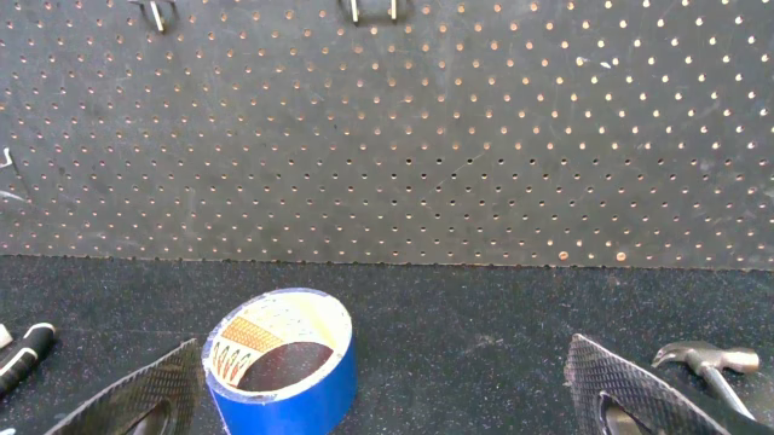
Prompt: How far to the side of the end effector does the pliers at (22, 348) lie? [inches]
Response: 10.9 inches left

Prompt: Before grasping the hammer at (714, 361), what lateral and vertical alignment move is needed? [inches]
Response: 8.5 inches right, 5.2 inches down

Prompt: Looking down the gripper's axis, how far ahead of the tips is the pliers at (22, 348)? [inches]
Response: approximately 5.5 inches

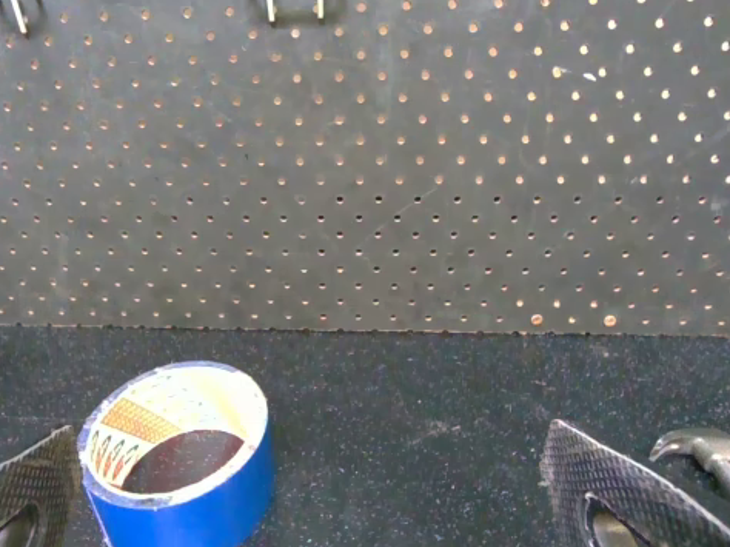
Prompt: How far to the side of the end effector does the pegboard at (407, 177) lie? [inches]
Response: 2.3 inches right

Prompt: Before grasping the tape roll at (179, 455), what lateral and vertical alignment move is needed? [inches]
Response: 3.1 inches left, 6.1 inches down

Prompt: Looking down the gripper's axis, how far ahead of the tips is the pegboard at (407, 177)? [inches]
Response: approximately 9.8 inches

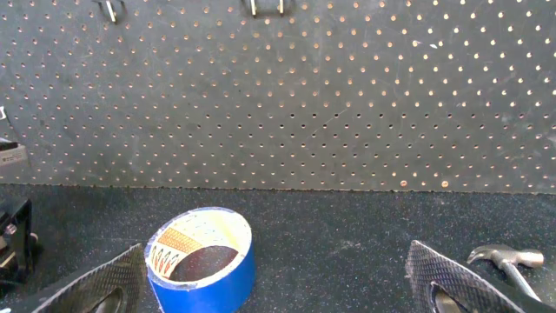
Prompt: How far to the side of the end effector does the blue tape roll at (201, 259) lie? [inches]
Response: 3.1 inches left

Prompt: Before grasping the hammer at (509, 260), what lateral and vertical alignment move is needed? [inches]
Response: 8.4 inches right, 5.2 inches down

Prompt: Looking down the gripper's axis, how far ahead of the tips is the blue tape roll at (201, 259)? [inches]
Response: approximately 5.2 inches

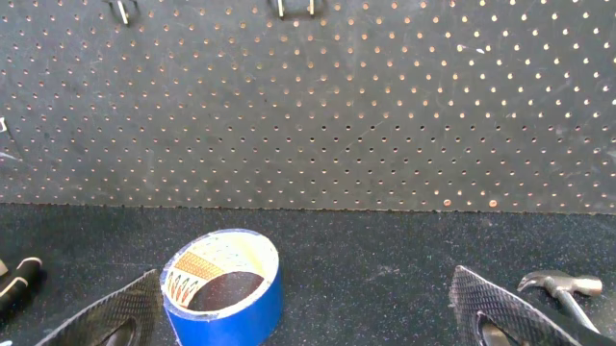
Prompt: How far to the side of the end effector does the hammer at (557, 284) lie? [inches]
Response: 8.2 inches right

Prompt: Looking down the gripper's axis, how far ahead of the tips is the hammer at (557, 284)? [inches]
Response: approximately 4.6 inches

